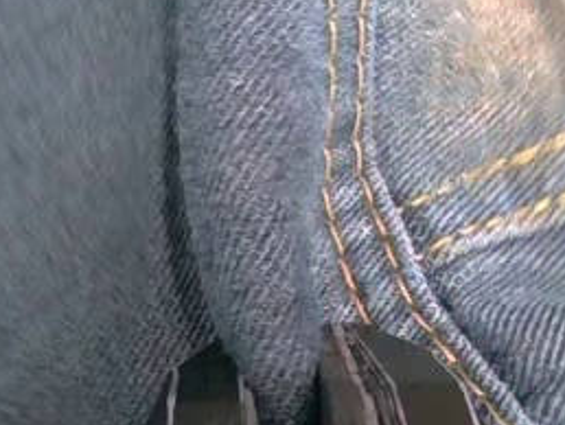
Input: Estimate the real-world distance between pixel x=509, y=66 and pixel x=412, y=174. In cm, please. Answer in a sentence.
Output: The real-world distance between pixel x=509, y=66 and pixel x=412, y=174 is approximately 1.9 centimetres.
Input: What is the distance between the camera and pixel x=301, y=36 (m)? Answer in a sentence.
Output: Looking through the camera, pixel x=301, y=36 is about 0.100 metres away.
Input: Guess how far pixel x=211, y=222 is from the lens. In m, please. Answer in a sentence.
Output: The distance from the camera to pixel x=211, y=222 is 0.094 metres.
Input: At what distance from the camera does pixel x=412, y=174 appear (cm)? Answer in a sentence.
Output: Pixel x=412, y=174 has a depth from the camera of 10.4 centimetres.
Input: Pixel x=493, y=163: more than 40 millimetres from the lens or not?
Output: Yep
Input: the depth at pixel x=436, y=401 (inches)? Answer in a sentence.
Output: Relative to the camera, pixel x=436, y=401 sits at a depth of 2.9 inches.
